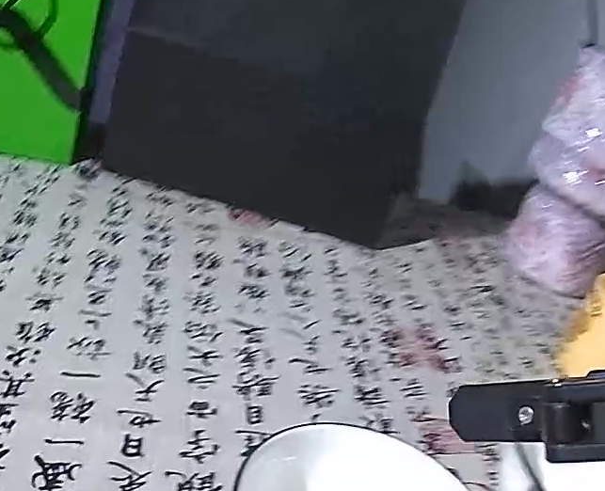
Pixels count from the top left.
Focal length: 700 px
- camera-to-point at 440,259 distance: 0.669m
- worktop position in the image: 5,320
